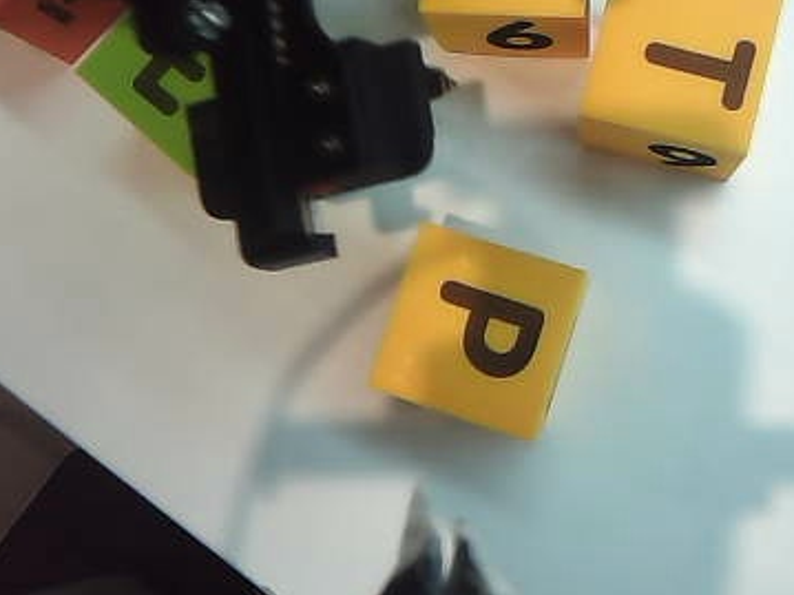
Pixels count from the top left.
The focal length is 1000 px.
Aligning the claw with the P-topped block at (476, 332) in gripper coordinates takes 1 centimeter left and 11 centimeters down.
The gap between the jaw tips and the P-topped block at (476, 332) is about 19 centimeters.
